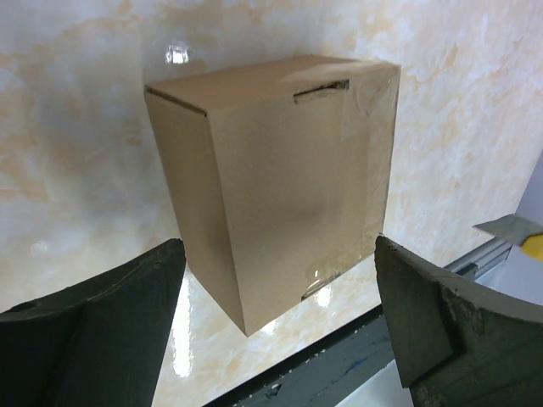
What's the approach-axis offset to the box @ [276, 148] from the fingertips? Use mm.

15 mm.

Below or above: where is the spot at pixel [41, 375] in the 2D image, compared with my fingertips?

Below.

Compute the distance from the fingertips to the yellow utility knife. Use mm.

104 mm.

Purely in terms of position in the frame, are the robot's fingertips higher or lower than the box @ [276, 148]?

Lower.

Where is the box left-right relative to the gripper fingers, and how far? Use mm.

Left: 1 mm.

